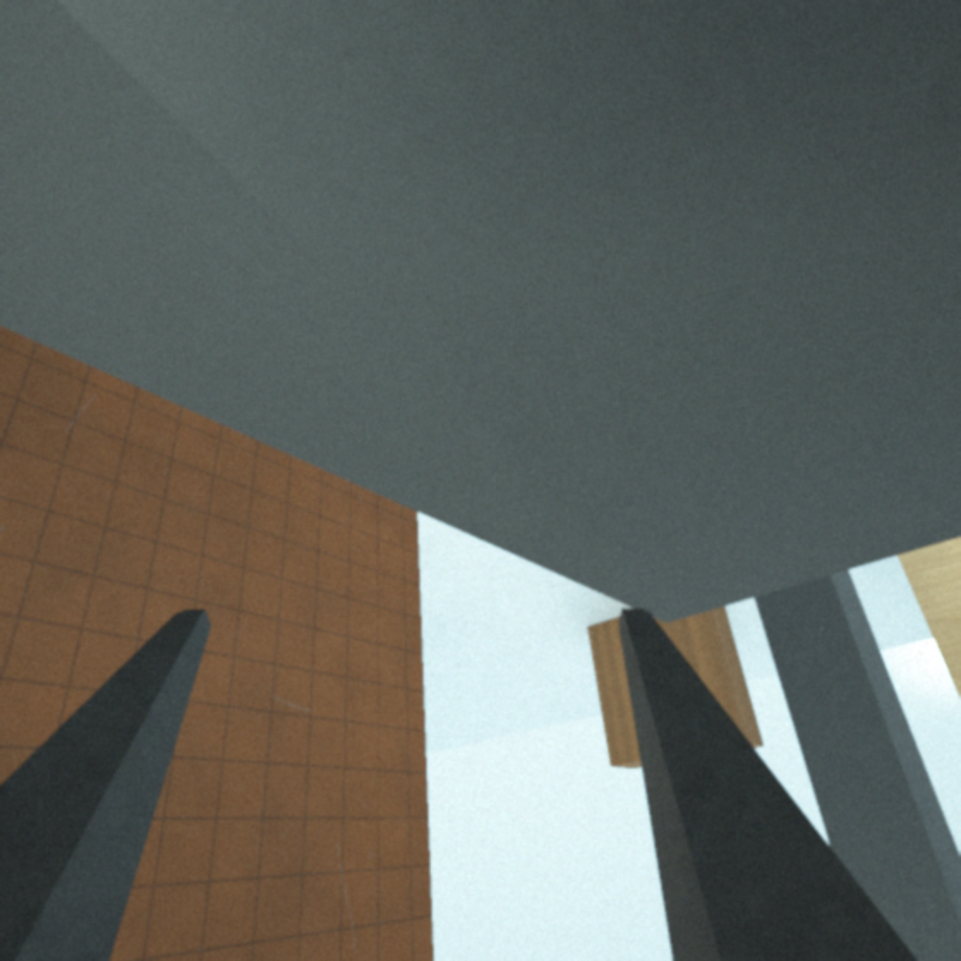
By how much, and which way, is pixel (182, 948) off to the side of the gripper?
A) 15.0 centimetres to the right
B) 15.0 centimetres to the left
B) 15.0 centimetres to the left
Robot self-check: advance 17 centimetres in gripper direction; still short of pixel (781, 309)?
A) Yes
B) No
B) No
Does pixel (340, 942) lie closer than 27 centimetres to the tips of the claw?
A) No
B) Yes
A) No
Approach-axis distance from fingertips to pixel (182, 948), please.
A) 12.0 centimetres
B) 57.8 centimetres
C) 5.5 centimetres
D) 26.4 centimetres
C) 5.5 centimetres
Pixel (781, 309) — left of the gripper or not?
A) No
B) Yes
A) No
